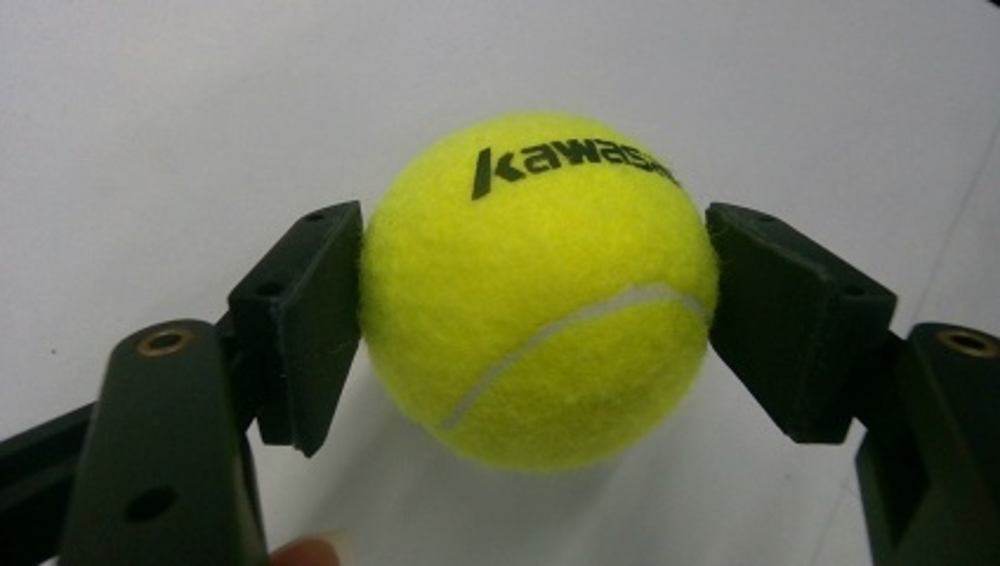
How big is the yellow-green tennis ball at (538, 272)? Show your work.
Real size ≈ 5.4 cm
Opposite edges: (538, 114), (538, 468)
Apparent size = 468 - 114 = 354 px
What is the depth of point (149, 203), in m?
0.146
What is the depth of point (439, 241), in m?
0.068
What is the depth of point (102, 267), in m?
0.137
